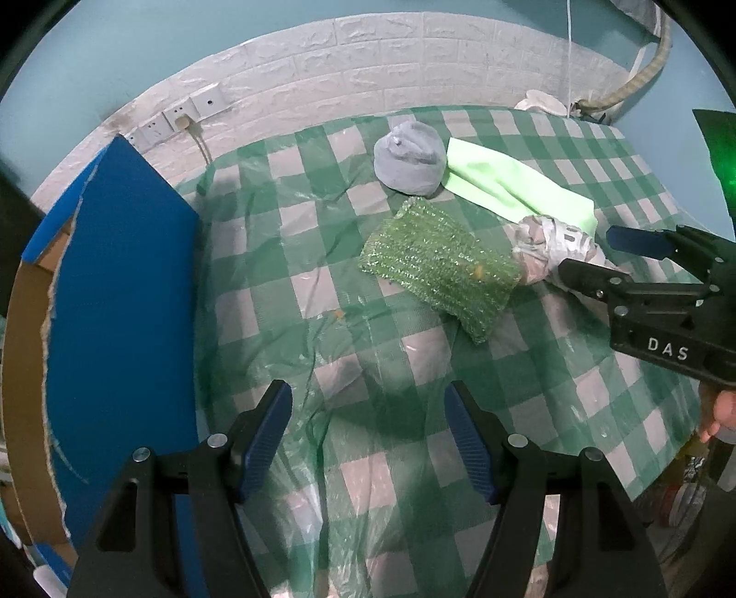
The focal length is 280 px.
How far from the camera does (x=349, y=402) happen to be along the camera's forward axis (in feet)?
0.544

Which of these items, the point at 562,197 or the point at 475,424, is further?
the point at 562,197

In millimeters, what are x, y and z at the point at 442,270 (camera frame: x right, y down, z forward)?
(52, -27, 187)

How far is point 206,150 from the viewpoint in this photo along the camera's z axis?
595 mm

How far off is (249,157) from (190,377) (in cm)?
20.1

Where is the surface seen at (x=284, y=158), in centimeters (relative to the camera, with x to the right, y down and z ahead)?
(-7.5, -14.0, 22.5)

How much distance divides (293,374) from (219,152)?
0.749 metres

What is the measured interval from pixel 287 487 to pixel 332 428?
0.156ft

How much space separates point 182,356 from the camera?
15.1cm

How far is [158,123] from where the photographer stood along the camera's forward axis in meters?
0.447

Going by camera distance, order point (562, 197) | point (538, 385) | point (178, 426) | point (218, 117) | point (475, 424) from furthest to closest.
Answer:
point (218, 117) > point (562, 197) > point (538, 385) > point (178, 426) > point (475, 424)

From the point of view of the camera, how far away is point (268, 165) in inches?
8.75

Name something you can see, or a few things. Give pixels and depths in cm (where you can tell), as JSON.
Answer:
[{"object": "desk", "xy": [295, 258], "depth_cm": 19.7}, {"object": "blue cardboard box", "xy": [115, 295]}, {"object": "bubble wrap", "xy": [437, 272], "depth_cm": 18.6}]

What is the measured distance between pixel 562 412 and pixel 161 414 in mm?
251

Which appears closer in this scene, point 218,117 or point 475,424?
point 475,424

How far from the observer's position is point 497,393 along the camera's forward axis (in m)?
0.166

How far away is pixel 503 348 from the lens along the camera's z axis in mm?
178

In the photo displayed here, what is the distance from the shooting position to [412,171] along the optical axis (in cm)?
19.4
